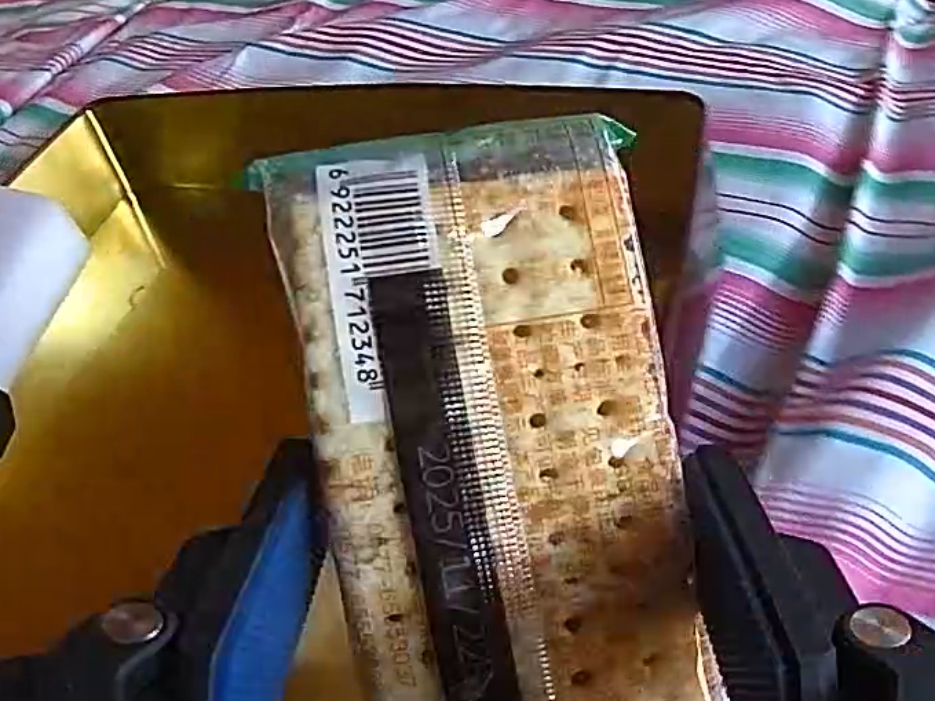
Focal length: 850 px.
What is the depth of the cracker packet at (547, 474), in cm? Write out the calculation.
Actual span ≈ 4.6 cm
Edges: (328, 514), (676, 452)
Apparent span = sqrt((676 - 328)^2 + (514 - 452)^2) = 353 px
Depth = focal length * actual span / apparent span = 850 * 4.6 / 353 = 11.1 cm
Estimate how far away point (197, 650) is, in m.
0.072
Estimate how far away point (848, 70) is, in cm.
35.3
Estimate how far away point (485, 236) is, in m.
0.113
